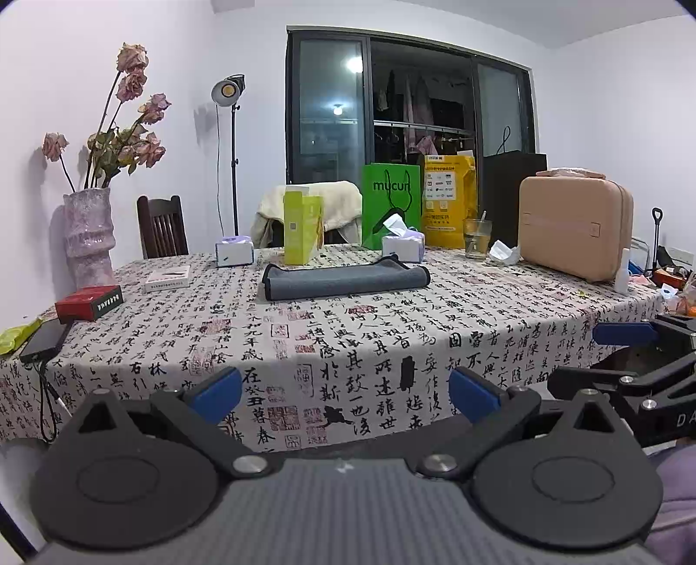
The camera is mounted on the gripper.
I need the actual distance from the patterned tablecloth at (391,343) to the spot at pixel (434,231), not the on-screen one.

Around 0.754 meters

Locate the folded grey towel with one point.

(345,283)

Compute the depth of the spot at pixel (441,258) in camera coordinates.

Around 0.853 meters

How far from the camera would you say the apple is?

No apple in view

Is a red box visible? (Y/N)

Y

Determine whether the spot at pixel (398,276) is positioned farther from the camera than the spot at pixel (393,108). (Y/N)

N

